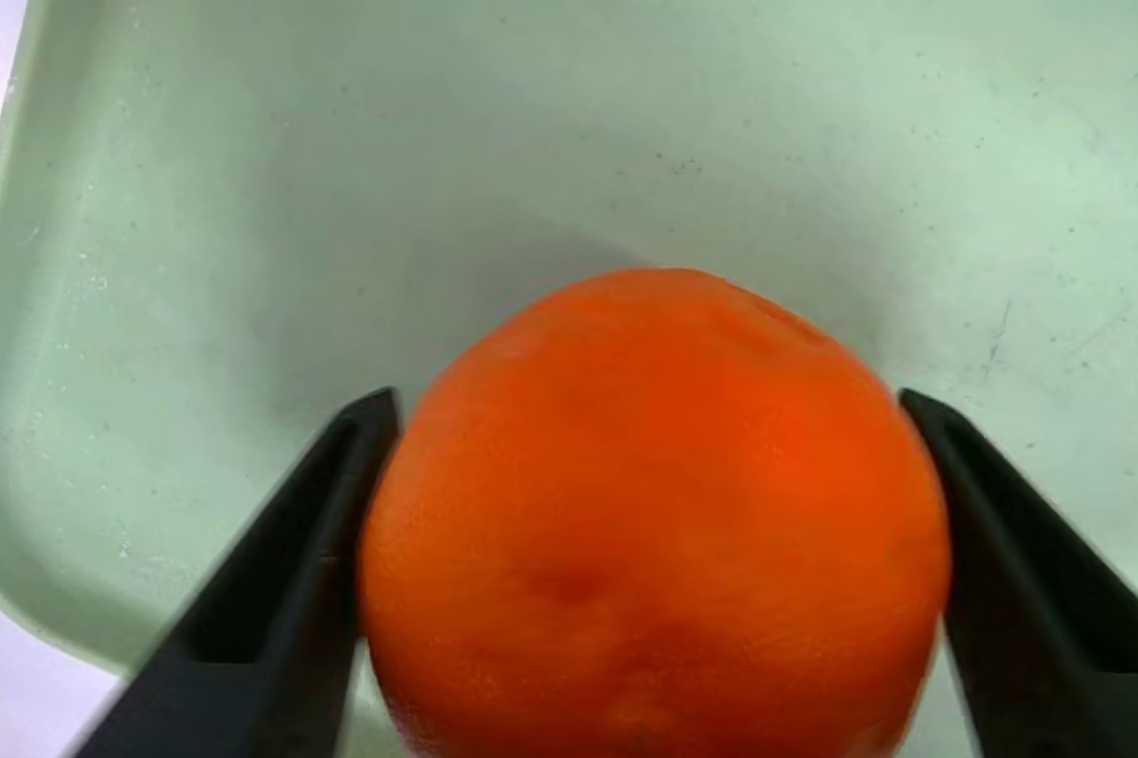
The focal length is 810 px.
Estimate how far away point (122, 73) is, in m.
0.133
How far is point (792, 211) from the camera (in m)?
0.132
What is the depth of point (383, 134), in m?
0.133
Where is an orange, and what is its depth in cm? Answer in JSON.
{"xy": [651, 573], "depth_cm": 7.3}
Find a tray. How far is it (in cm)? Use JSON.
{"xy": [303, 182], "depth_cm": 13.6}
